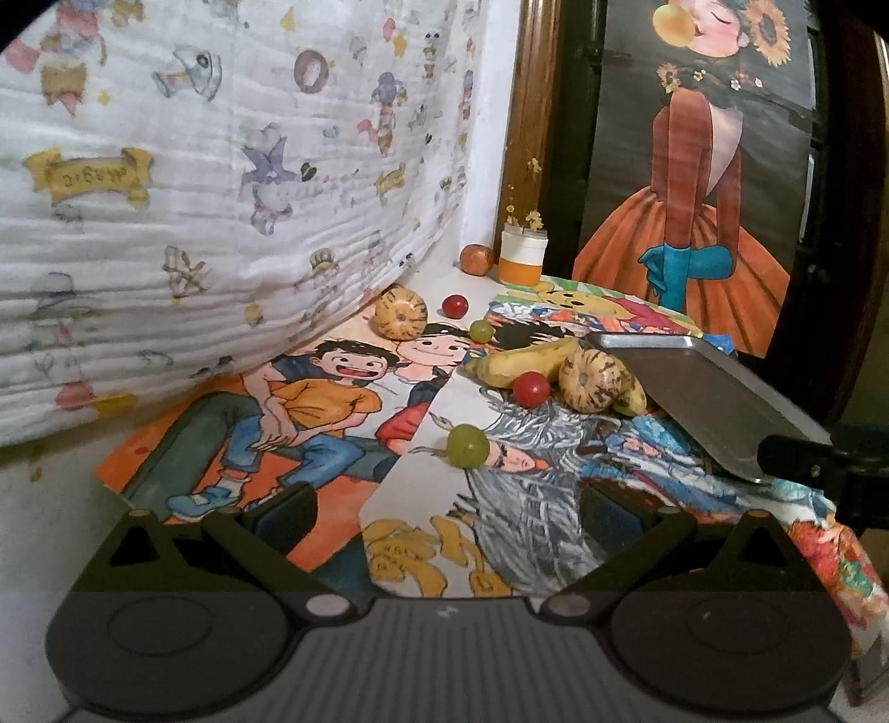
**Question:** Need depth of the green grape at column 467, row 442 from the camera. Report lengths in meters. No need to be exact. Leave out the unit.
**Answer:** 0.23

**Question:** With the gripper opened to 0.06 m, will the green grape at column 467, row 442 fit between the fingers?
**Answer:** Yes.

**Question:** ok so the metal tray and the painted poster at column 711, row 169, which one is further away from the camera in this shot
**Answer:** painted poster

